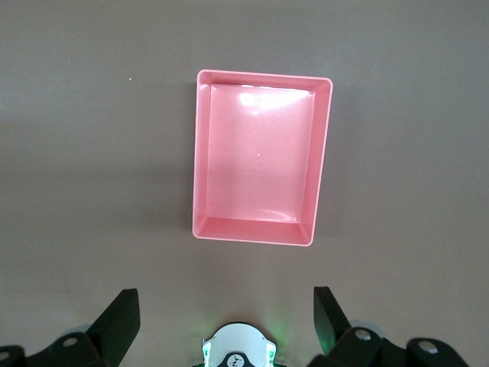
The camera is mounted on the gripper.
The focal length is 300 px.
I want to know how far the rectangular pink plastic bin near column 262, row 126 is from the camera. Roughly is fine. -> Approximately 0.64 metres.
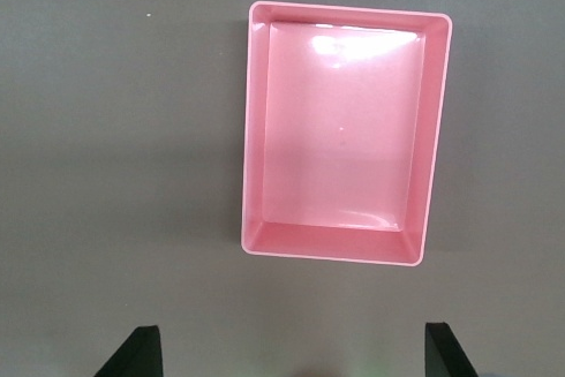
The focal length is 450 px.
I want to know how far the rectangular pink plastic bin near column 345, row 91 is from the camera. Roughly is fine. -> Approximately 0.64 metres.
